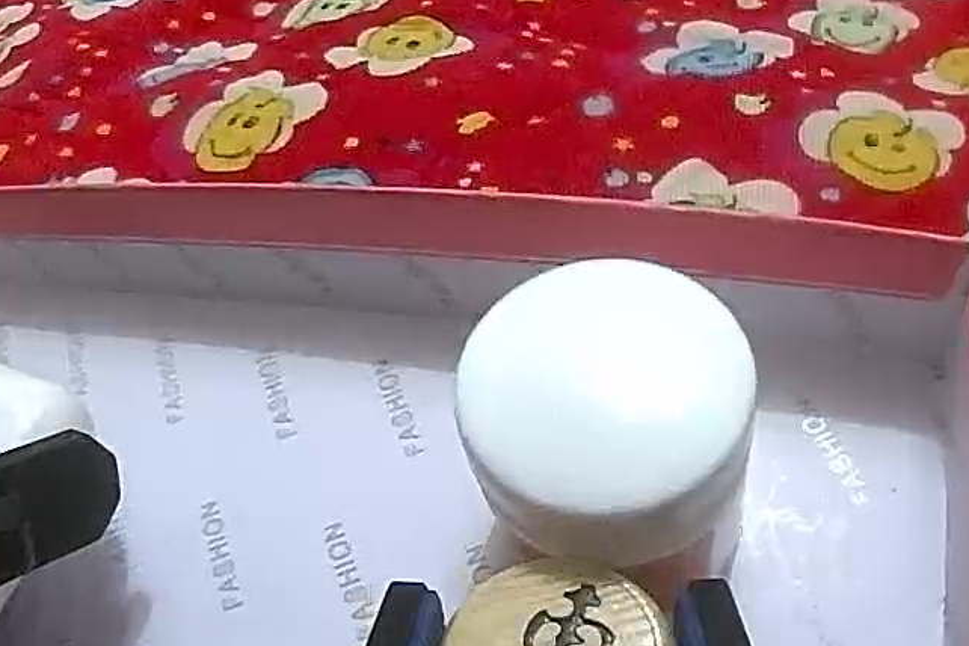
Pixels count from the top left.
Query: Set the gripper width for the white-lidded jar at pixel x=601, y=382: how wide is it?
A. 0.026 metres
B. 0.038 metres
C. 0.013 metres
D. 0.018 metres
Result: B.
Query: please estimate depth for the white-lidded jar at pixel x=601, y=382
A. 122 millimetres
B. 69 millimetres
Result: A.
